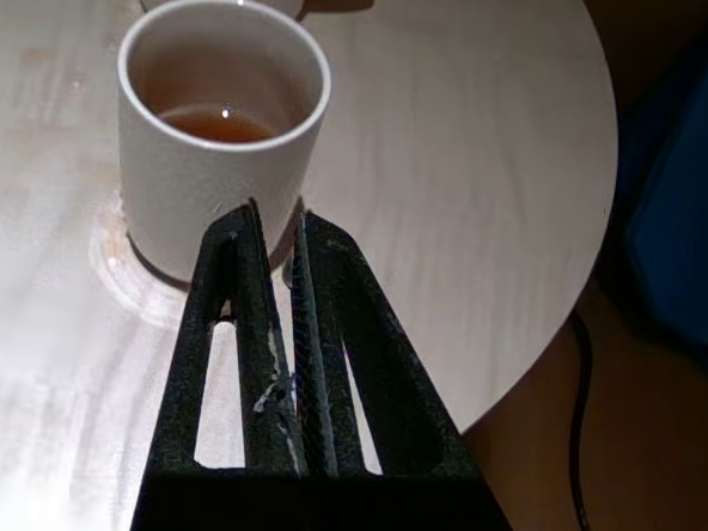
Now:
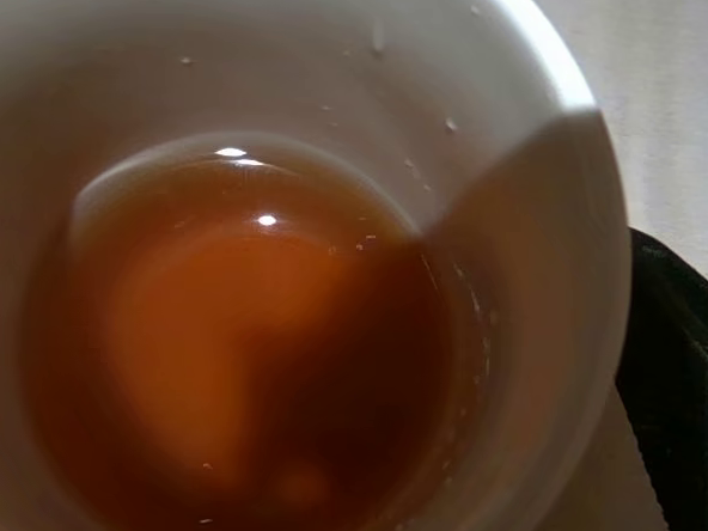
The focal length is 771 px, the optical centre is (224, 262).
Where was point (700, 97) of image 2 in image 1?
[405, 127]
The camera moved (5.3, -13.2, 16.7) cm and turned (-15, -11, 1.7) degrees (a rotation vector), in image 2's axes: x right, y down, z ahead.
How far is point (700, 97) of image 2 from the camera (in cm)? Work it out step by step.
Match in image 1: (405, 127)
Lens distortion: small
Corrected for the turn = (405, 127) rotated by (15, 11, -1.7) degrees = (589, -124)
Shift in y = -124 - 97 = -221 px
Pixels from centre = -124 - 262 = -386 px
Depth = (focal length · move down - pixels from centre · move ahead) / shift = (771 · (-13.2) - (-386) · 16.7) / (-221) = (-10177.2 - (-6446.2)) / (-221) = -3731 / (-221) = 16.9 cm
